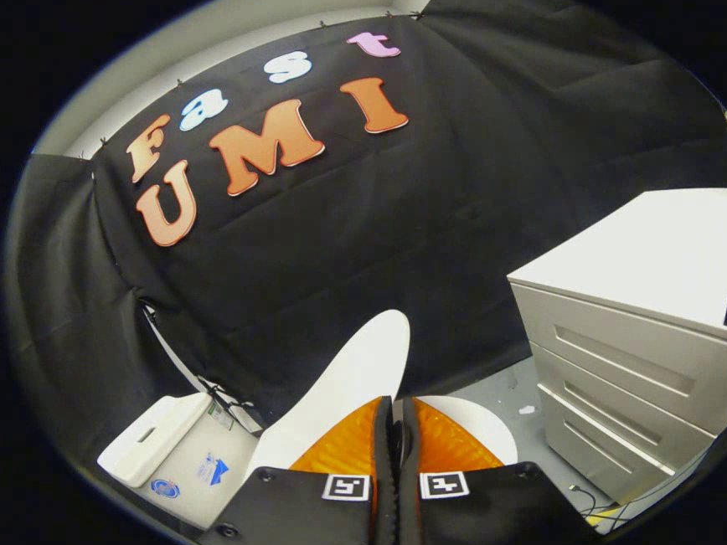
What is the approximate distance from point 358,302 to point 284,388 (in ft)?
2.03

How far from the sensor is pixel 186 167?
35.01 inches

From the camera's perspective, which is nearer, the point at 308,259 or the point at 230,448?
the point at 230,448

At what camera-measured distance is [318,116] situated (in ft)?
2.85

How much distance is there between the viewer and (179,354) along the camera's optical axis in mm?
1120

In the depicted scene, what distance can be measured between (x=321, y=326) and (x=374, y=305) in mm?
235

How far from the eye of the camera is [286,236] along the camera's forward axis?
3.185ft

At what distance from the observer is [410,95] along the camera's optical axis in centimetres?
85.7

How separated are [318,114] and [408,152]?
40.0cm

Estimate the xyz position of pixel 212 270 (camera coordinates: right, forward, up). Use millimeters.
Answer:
(-631, 994, 15)

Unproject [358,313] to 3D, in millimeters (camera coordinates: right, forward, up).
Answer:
(-20, 1041, -182)

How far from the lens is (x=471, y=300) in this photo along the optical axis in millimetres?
1044

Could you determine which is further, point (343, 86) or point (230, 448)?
point (343, 86)

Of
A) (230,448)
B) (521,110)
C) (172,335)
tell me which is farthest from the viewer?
(172,335)

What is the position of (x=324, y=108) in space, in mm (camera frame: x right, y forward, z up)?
(-176, 861, 739)

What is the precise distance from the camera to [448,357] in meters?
1.10

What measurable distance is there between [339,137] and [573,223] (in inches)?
44.04

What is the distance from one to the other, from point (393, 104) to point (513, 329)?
124.7cm

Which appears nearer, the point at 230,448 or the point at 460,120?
the point at 230,448

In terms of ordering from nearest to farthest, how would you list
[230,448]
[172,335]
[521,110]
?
[230,448]
[521,110]
[172,335]

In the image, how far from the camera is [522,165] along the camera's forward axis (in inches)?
36.16

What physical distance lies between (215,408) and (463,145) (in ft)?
4.30

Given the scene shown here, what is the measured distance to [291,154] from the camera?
89.5 cm
